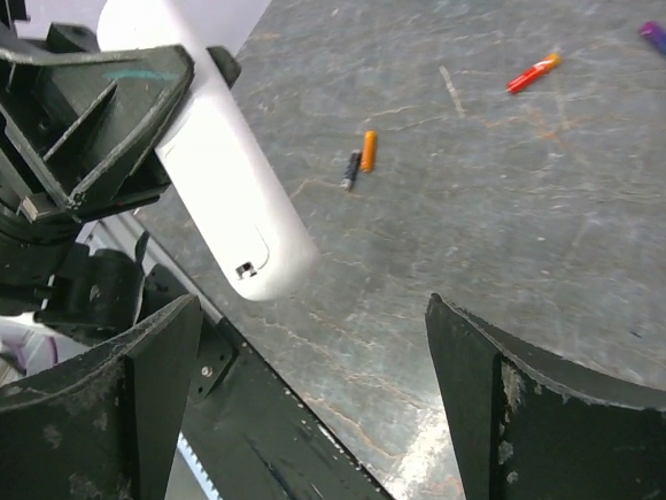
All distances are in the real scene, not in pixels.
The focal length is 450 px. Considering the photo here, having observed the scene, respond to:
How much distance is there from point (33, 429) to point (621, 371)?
315 mm

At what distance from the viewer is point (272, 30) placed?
63.0 centimetres

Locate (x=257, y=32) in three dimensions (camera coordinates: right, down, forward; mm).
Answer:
(-110, -316, 648)

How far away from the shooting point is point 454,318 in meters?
0.125

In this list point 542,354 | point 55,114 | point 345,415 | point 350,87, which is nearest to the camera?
point 542,354

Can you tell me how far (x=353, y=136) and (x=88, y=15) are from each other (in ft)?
1.313

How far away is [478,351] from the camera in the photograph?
0.346 ft

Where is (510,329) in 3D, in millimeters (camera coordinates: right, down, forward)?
(127, 57, 324)

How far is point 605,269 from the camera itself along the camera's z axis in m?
0.305

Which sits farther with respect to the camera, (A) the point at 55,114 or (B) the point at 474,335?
(A) the point at 55,114

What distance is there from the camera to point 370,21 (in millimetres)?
522

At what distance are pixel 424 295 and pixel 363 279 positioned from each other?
0.061 meters

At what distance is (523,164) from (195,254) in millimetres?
377

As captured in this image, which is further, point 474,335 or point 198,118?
point 198,118

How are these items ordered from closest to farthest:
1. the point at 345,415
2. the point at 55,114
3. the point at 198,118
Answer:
the point at 198,118
the point at 55,114
the point at 345,415

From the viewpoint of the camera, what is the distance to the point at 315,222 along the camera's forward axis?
460 millimetres

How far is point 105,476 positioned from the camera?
0.082 metres

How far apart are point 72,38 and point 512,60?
34.7 centimetres

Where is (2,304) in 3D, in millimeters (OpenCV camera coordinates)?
(-222, 36, 291)

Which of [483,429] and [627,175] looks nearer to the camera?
[483,429]

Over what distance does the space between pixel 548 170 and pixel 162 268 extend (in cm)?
44.3

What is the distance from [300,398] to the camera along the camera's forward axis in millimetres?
399

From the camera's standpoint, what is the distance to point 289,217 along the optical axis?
0.180m
